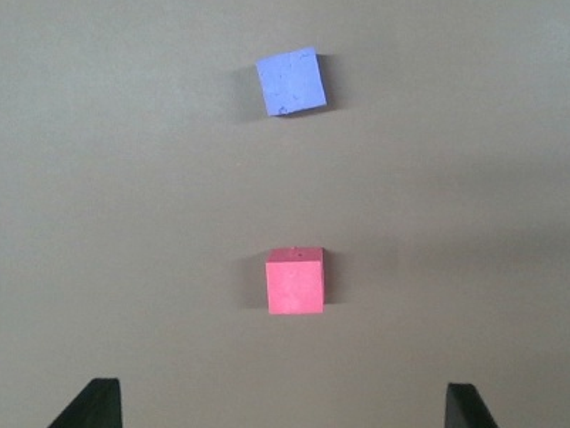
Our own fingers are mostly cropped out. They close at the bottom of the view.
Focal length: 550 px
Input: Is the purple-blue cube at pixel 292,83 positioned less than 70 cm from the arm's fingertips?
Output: Yes
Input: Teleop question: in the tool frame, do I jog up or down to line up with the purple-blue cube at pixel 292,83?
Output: Up
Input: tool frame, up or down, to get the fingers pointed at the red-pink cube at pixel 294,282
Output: Down
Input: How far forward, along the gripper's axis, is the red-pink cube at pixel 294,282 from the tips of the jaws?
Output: 0.431 m
